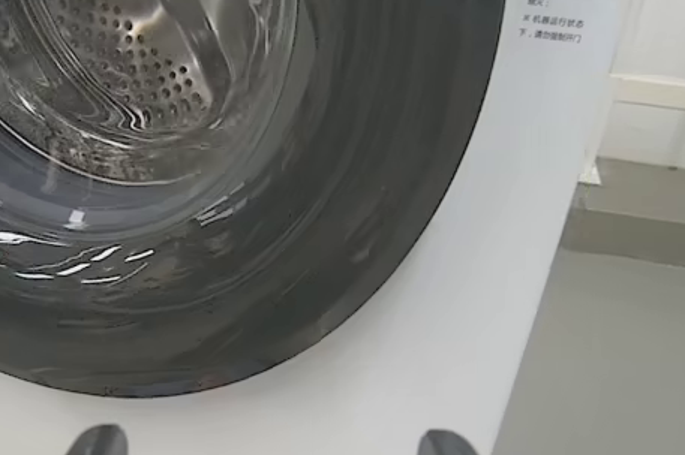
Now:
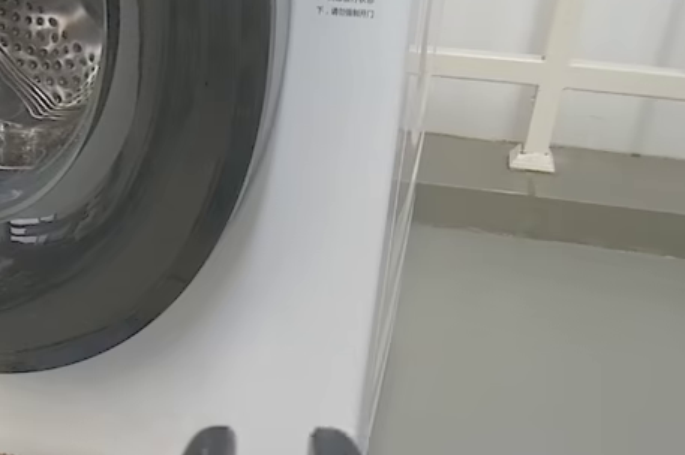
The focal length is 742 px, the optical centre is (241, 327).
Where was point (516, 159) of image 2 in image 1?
hidden
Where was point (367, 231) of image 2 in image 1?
[537, 258]
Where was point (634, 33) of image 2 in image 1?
[684, 48]
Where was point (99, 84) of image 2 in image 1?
[269, 99]
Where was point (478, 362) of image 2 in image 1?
[543, 378]
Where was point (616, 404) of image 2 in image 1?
[684, 423]
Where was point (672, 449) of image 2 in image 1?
out of view
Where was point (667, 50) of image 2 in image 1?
out of view
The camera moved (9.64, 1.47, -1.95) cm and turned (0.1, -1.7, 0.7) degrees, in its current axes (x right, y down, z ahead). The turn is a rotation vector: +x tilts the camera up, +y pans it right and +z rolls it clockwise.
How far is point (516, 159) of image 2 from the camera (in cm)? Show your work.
In image 1: hidden, so can't triangulate
Depth by eye ≈ 111.1 cm
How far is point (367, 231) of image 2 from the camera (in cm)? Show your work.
In image 1: (537, 258)
Lens distortion: small
Without the rotation = (537, 258) rotated by (-0.1, 1.7, -0.7) degrees = (562, 255)
Disparity in x = 562 - 367 = 195 px
Pixels from centre = 562 - 241 = 321 px
Depth = (focal length * move right - pixels from centre * move ahead) / disparity = (742 * 9.64 - 321 * (-1.95)) / 195 = (7152.88 - (-625.95)) / 195 = 7778.83 / 195 = 39.9 cm
